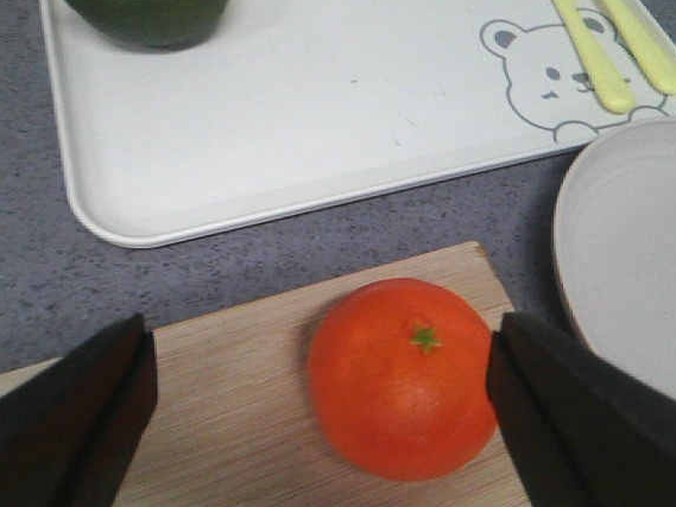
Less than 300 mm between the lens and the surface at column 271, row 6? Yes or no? no
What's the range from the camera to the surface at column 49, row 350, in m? I'd estimate 0.244 m.
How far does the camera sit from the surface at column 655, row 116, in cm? Approximately 33.0 cm.
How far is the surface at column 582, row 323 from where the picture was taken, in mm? About 269 mm from the camera.
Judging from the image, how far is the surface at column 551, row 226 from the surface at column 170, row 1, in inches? Best guess: 8.7 in.
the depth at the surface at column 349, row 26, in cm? I'd estimate 36.0 cm.
